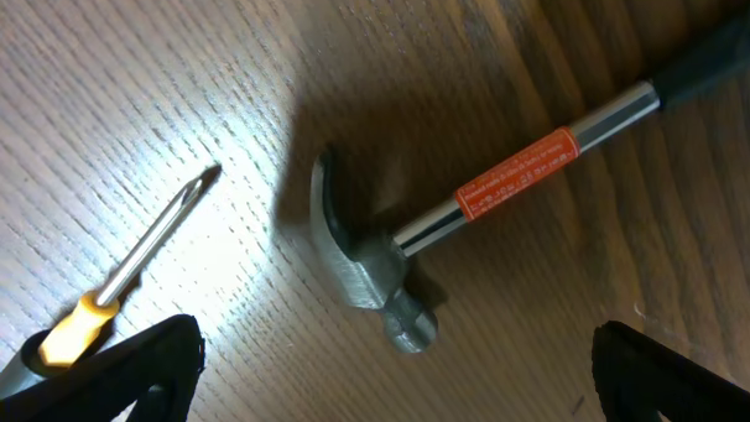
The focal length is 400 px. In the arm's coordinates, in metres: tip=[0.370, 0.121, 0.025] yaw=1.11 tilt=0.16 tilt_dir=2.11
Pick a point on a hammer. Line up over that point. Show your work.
Hammer: pixel (364, 259)
Spot straight below the gripper: (389, 293)
Gap right in the picture ≈ -0.007 m
Gap up in the picture ≈ 0.011 m
Picture right, in the arm's axes = (cos(yaw), sin(yaw)) = (cos(1.11), sin(1.11)) = (0.445, 0.896)
Picture up, in the arm's axes = (-sin(yaw), cos(yaw)) = (-0.896, 0.445)
Move = gap right × picture right + gap up × picture up = -0.007 × (0.445, 0.896) + 0.011 × (-0.896, 0.445) = (-0.013, -0.001) m
Goal = tip + move = (0.370, 0.121) + (-0.013, -0.001) = (0.357, 0.120) m
Distance to move = √((-0.013)² + (-0.001)²) = 0.013 m
Lined up to begin with (within 0.02 m)? 0.013 < 0.02, so yes
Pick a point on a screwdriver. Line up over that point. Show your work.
Screwdriver: pixel (72, 334)
Spot straight below the gripper: (389, 293)
Gap right in the picture ≈ -0.094 m
Gap up in the picture ≈ -0.014 m
Picture right, in the arm's axes = (cos(yaw), sin(yaw)) = (cos(1.11), sin(1.11)) = (0.445, 0.896)
Picture up, in the arm's axes = (-sin(yaw), cos(yaw)) = (-0.896, 0.445)
Move = gap right × picture right + gap up × picture up = -0.094 × (0.445, 0.896) + (-0.014) × (-0.896, 0.445) = (-0.029, -0.090) m
Goal = tip + move = (0.370, 0.121) + (-0.029, -0.090) = (0.341, 0.031) m
Distance to move = √((-0.029)² + (-0.090)²) = 0.095 m
Lined up to begin with (within 0.02 m)? 0.095 ≥ 0.02, so no
